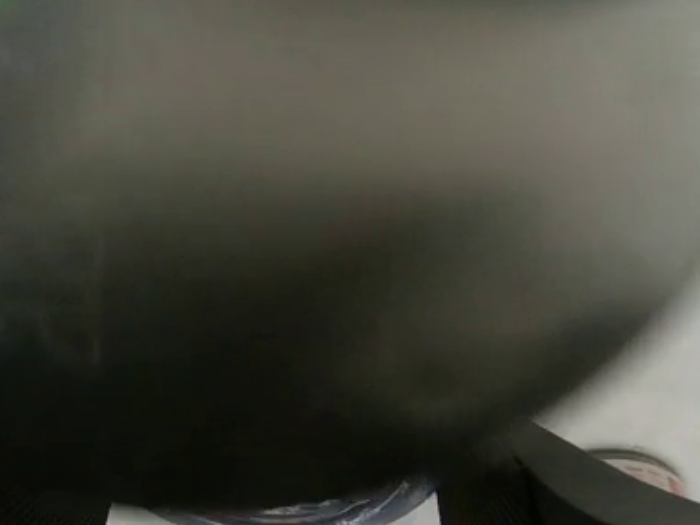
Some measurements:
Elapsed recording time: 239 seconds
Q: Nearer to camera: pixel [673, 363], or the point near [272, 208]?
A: the point near [272, 208]
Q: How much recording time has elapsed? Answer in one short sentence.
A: The elapsed recording time is 239 seconds.
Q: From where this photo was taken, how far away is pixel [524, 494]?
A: 8 cm
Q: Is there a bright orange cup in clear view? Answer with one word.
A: No
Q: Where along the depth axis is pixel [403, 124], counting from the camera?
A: 19 cm
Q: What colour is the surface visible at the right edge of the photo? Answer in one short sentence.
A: The surface is a pale grey-white.
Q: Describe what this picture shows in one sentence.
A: A large, dark, blurry object very close to the camera fills most of the view, with a pale surface and part of a round item showing at the lower right.
